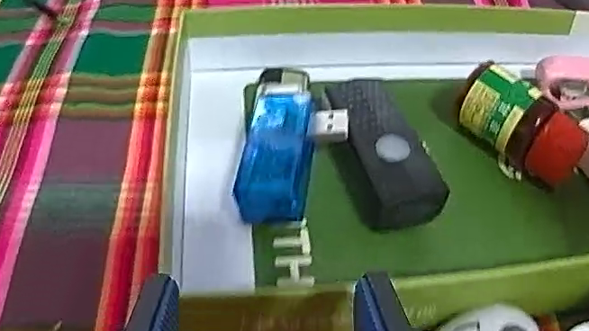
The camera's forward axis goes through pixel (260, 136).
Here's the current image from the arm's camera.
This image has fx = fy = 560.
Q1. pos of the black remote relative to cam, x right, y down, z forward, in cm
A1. [4.5, 1.4, 18.4]

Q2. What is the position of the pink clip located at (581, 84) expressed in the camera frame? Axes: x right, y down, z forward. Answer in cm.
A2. [15.1, -2.9, 23.1]

